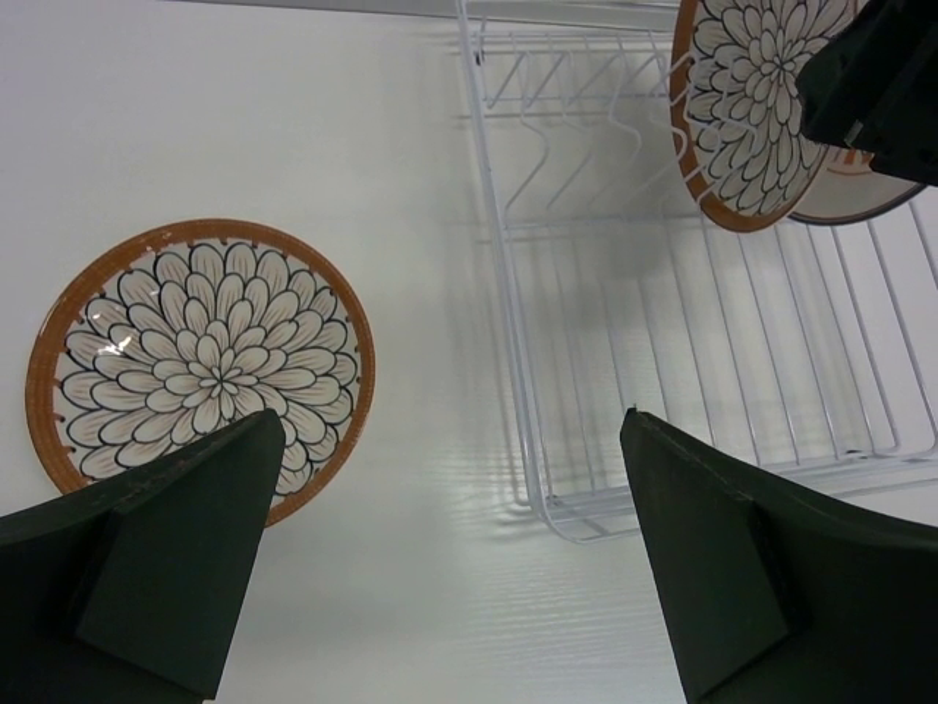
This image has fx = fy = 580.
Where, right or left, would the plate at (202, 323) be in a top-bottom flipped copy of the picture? left
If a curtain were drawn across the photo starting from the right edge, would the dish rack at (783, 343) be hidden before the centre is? yes
